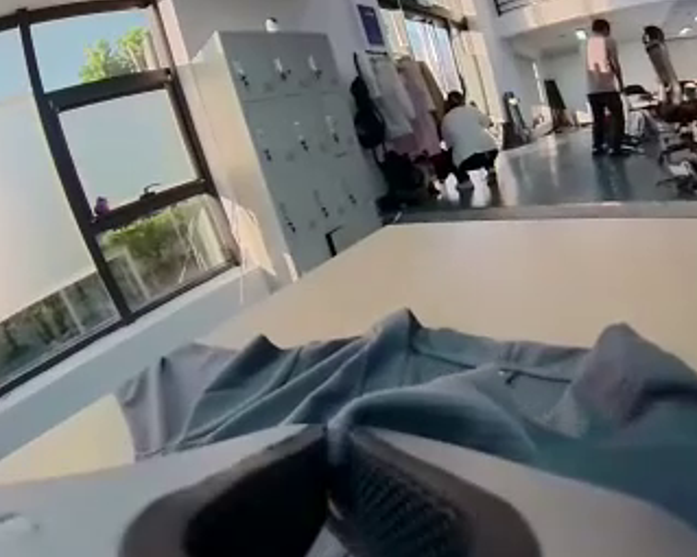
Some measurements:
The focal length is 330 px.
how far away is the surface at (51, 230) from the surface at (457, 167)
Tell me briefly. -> Approximately 11.2 feet.
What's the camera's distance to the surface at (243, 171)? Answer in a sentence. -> The depth is 6.3 feet.
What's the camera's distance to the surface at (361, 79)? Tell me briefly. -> Roughly 8.7 feet from the viewpoint.
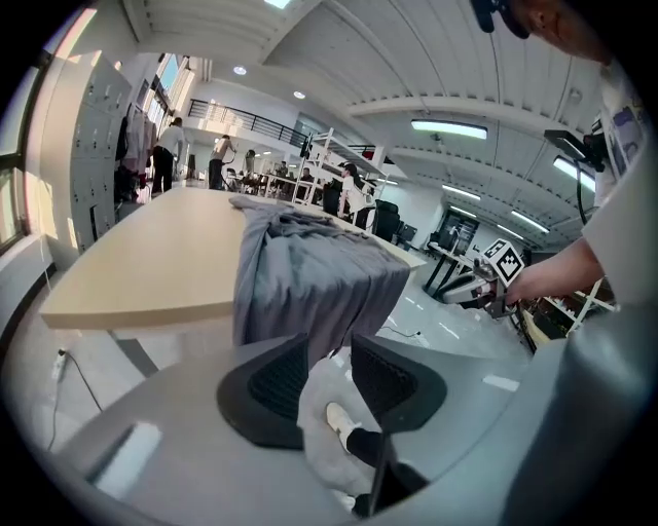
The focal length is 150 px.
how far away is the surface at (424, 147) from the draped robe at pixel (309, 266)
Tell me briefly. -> Approximately 14.9 feet.
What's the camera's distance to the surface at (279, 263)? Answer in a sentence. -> The depth is 0.7 feet.
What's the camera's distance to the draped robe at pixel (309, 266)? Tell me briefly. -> Roughly 0.8 feet from the viewpoint.
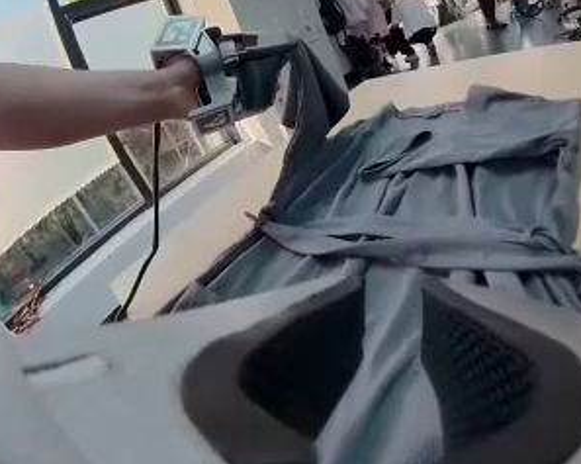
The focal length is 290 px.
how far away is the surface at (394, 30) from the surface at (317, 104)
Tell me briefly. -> Approximately 11.7 feet.
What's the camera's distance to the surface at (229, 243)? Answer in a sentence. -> The depth is 1.6 feet.
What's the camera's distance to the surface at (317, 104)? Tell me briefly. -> Roughly 1.4 feet from the viewpoint.
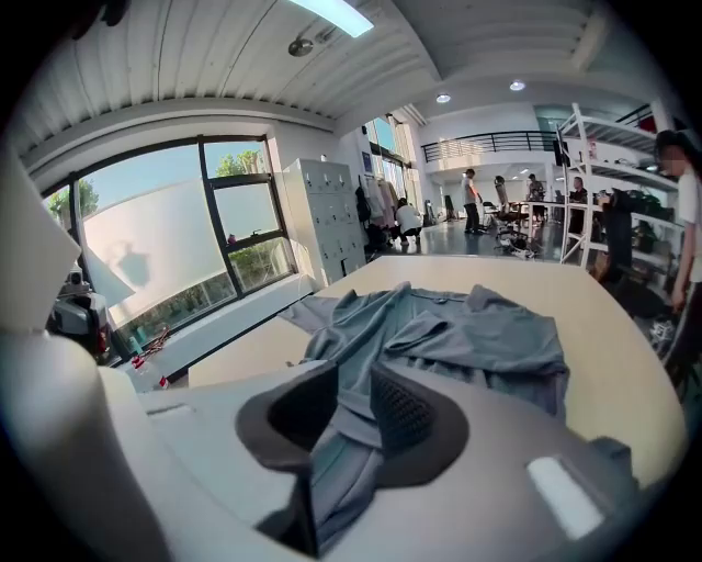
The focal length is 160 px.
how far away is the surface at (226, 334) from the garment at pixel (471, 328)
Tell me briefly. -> Approximately 7.3 feet.
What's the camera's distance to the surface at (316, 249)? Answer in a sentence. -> The depth is 6.6 feet.
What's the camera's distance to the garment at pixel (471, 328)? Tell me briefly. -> Roughly 0.9 feet from the viewpoint.
